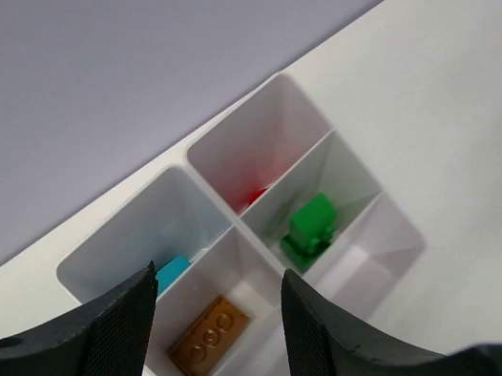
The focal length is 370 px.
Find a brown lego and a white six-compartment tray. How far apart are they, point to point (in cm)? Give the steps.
Brown lego: at (196, 353), depth ≈ 30.0 cm
White six-compartment tray: at (274, 143), depth ≈ 30.7 cm
Gap in the image plane ≈ 18.2 cm
Depth gap = 30.7 - 30.0 = 0.7 cm
Distance = sqrt(gap in the image plane^2 + depth gap^2) = sqrt(18.2^2 + 0.7^2) = 18.2 cm
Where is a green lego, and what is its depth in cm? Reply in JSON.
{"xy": [305, 242], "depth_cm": 28.1}
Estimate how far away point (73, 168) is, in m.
0.33
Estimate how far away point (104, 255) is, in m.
0.23
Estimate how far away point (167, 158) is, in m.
0.39
